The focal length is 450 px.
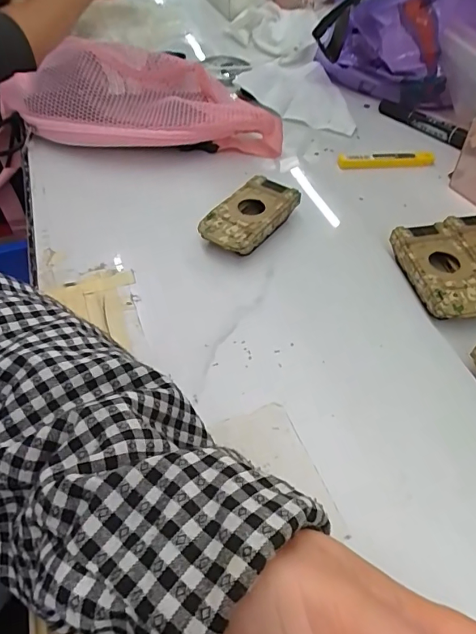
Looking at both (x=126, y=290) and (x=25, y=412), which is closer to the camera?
(x=25, y=412)

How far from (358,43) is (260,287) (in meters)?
0.442

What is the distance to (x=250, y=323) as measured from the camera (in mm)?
341

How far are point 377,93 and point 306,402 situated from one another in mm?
481

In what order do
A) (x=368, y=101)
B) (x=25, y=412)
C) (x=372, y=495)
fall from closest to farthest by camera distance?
(x=25, y=412), (x=372, y=495), (x=368, y=101)

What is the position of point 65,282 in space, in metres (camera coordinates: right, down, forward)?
(-0.139, -0.028, 0.366)

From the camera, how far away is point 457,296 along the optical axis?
13.14 inches

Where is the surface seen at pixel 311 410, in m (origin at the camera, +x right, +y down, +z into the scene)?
(0.048, 0.061, 0.296)

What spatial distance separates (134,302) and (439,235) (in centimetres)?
25.5

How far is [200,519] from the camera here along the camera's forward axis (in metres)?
0.149

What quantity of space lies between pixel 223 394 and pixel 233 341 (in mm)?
45

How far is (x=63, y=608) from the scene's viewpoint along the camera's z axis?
141 mm

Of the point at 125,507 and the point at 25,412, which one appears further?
the point at 25,412

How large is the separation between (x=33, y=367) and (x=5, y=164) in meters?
0.517

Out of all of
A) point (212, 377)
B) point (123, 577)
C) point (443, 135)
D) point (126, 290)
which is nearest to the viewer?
point (123, 577)

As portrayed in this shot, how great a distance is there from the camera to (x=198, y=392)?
0.302 meters

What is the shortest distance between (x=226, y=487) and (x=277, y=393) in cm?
15.1

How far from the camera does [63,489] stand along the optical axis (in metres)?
0.160

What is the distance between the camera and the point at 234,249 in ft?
1.222

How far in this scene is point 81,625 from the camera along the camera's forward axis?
139mm

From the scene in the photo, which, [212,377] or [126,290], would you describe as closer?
[212,377]

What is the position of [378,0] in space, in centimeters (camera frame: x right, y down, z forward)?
(15.7, -35.5, 50.8)

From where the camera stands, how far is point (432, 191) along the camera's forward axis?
18.19 inches
